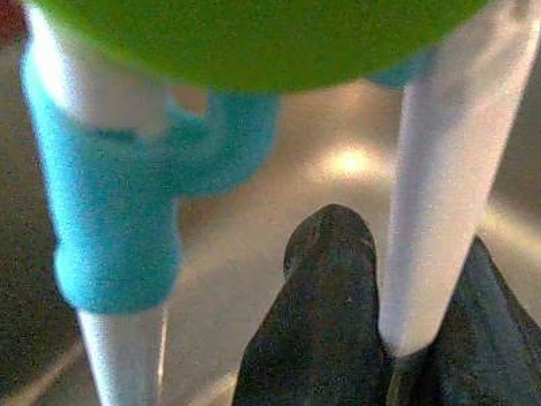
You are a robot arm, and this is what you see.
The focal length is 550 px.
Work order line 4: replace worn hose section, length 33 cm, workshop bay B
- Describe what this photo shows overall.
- This is a blurry close-up with two white shafts, one on the left with a teal sleeve around it, and a bright green rounded shape across the top. Black, rounded finger-like parts reach in from the bottom. Behind them is a shiny, brownish-grey surface with a bright reflection.
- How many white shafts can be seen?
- Two white shafts.
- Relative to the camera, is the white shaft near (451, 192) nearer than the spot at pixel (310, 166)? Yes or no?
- Yes
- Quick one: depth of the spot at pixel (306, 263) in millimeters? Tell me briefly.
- 75 mm or so.
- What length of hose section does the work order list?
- The work order lists a hose section length of 33 cm.
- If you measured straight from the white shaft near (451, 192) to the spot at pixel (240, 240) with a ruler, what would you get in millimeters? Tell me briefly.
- Just about 212 mm.
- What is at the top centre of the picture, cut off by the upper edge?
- It is a blurry, bright green object with a curved lower edge.
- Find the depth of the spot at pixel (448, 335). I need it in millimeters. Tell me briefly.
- Roughly 62 mm.
